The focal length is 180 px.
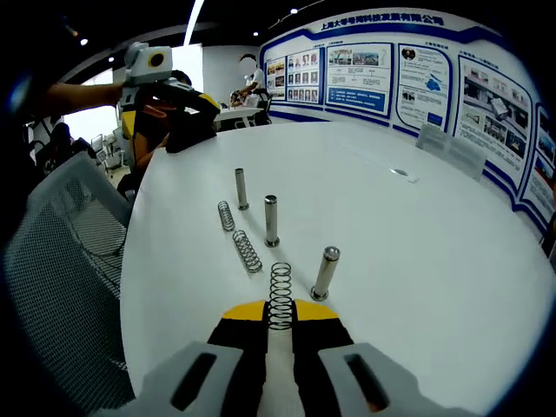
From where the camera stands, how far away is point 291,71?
280.6 cm

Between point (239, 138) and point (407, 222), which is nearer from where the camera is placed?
point (407, 222)

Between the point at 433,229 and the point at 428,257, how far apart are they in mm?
75

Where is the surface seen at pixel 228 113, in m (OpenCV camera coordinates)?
(-0.631, -1.208, 1.875)

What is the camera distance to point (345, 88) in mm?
2055

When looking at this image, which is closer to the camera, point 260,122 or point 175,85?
point 175,85

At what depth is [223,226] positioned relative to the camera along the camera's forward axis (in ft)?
0.735

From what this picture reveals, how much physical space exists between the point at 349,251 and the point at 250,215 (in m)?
0.137

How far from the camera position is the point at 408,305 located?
13.3 centimetres

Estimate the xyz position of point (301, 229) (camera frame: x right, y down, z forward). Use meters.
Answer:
(0.024, 0.018, 0.225)

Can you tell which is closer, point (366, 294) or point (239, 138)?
point (366, 294)

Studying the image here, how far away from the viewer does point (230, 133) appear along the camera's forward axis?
709 mm

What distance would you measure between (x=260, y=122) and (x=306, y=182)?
244.6 centimetres

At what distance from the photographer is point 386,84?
1515 millimetres

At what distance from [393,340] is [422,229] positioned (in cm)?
18.7

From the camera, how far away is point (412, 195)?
0.996ft

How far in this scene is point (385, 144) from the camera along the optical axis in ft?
2.127

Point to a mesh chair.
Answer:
[61,252]
